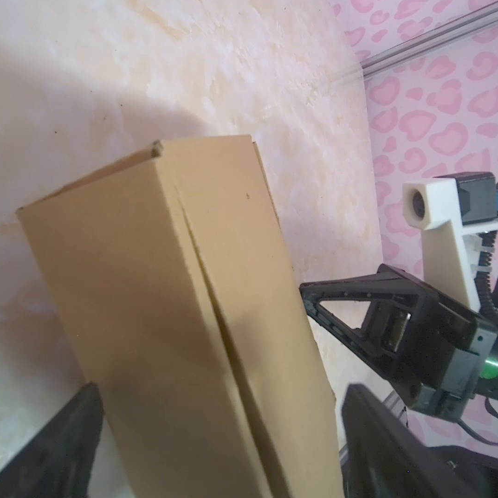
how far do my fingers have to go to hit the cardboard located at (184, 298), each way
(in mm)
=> 9 mm left, 34 mm up, 4 mm forward
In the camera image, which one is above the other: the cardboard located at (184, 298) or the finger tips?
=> the cardboard located at (184, 298)
